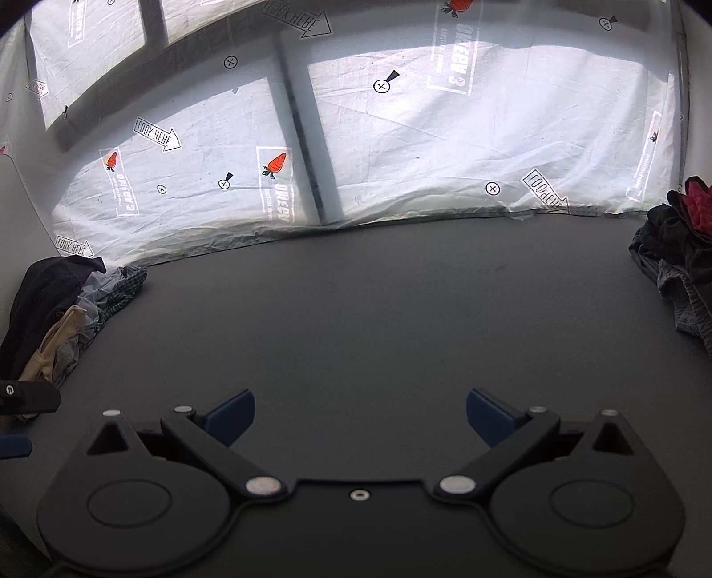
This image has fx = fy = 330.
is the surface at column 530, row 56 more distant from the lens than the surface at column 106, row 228 no
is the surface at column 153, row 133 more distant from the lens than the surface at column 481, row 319 yes
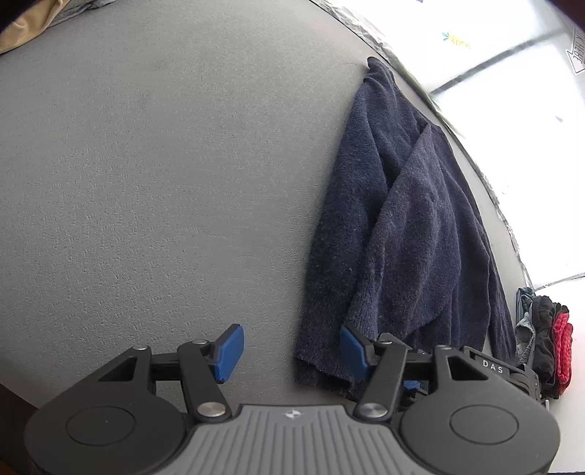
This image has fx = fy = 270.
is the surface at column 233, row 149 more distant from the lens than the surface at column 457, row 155 no
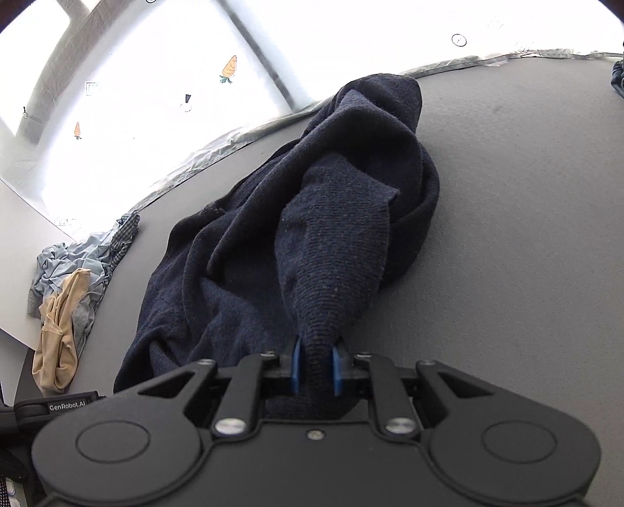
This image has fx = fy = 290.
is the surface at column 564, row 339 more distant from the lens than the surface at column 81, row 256 no
